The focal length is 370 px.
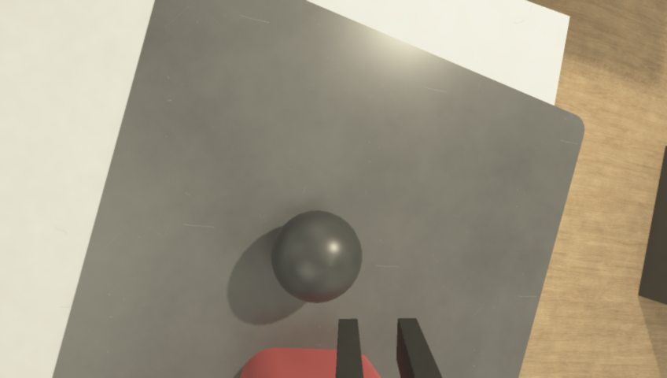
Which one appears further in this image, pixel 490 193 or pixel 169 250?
pixel 490 193

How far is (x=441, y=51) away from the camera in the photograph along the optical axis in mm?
327

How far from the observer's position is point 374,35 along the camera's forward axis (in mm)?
308

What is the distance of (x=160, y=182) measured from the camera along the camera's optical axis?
270mm

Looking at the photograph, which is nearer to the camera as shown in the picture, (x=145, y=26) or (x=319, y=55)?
(x=145, y=26)

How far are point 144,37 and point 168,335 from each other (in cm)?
21.8

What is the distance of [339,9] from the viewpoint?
0.30 meters

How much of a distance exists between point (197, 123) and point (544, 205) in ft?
1.10

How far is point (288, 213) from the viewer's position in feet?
0.98

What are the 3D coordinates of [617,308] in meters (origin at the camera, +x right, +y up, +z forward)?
(1.112, -0.466, 1.444)

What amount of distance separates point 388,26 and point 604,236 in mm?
1493

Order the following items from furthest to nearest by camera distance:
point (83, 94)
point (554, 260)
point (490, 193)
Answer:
1. point (554, 260)
2. point (490, 193)
3. point (83, 94)

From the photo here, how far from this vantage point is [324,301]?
0.26 m

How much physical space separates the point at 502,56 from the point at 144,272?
0.36 metres

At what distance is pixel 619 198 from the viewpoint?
1.40 meters

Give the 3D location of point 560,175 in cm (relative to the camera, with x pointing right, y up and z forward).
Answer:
(23.0, 1.4, 37.5)

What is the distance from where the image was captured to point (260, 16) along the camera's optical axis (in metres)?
0.28

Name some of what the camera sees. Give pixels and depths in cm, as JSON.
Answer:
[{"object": "ball", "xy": [316, 257], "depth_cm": 24.0}]
